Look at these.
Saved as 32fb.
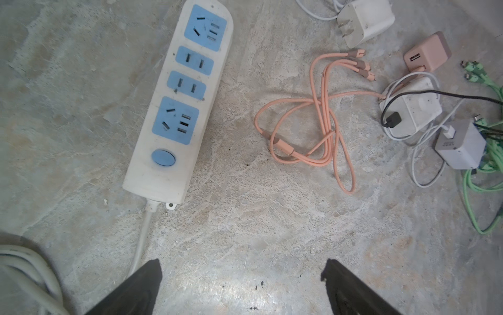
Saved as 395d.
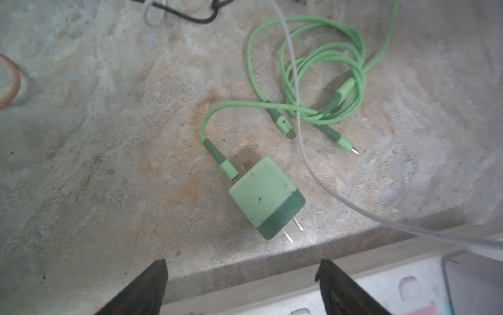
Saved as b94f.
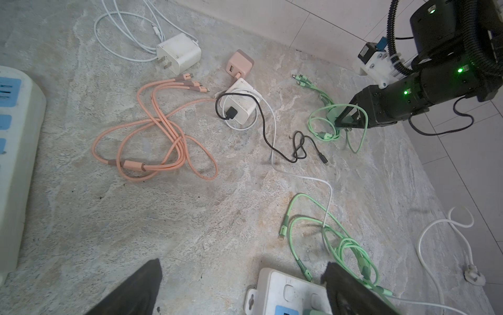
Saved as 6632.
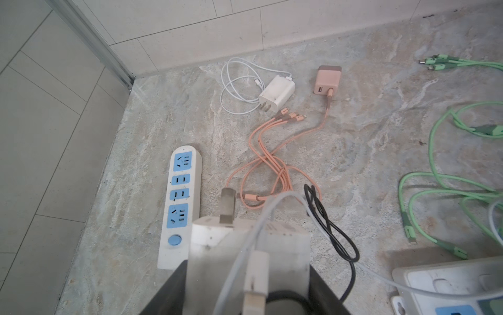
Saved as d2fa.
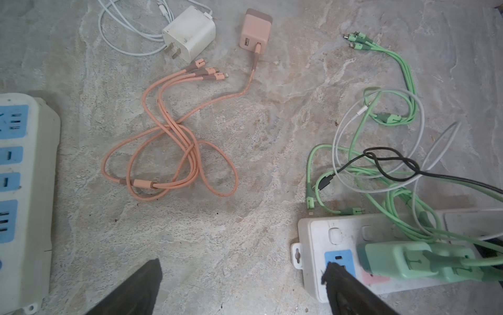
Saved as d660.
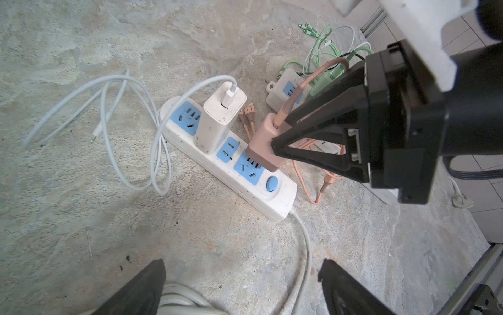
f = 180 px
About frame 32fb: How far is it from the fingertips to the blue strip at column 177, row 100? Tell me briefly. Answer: About 142 millimetres from the blue strip at column 177, row 100.
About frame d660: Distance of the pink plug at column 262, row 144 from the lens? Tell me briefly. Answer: It's about 176 millimetres away.
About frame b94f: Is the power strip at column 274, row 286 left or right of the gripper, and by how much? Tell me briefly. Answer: Just about 40 millimetres to the right.
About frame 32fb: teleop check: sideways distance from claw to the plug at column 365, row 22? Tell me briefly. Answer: 157 millimetres to the right, roughly.
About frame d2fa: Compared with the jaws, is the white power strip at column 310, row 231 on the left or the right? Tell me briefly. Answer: Right, judging by the image.
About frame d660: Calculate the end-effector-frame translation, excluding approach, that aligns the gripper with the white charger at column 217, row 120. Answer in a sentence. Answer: 20 millimetres to the left and 53 millimetres up should do it.
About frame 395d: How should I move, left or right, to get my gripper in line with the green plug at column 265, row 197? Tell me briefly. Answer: That's right.
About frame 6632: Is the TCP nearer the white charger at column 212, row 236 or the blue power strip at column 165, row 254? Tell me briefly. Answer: The answer is the white charger.
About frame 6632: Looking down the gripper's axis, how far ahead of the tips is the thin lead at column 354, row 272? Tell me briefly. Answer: 81 millimetres ahead.
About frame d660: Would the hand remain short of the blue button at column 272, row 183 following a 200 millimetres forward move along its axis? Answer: no
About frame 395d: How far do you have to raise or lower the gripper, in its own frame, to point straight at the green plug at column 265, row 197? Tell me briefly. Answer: A correction of 12 millimetres up.
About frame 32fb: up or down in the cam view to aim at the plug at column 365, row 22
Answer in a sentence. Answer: It has to go up to point at the plug at column 365, row 22.
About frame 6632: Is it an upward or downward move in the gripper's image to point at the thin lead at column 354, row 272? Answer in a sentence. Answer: Head down to aim at the thin lead at column 354, row 272.
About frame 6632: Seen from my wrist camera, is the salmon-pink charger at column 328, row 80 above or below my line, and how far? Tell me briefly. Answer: Jog 75 millimetres up.
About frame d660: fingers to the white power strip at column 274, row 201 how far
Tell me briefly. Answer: It's 124 millimetres.
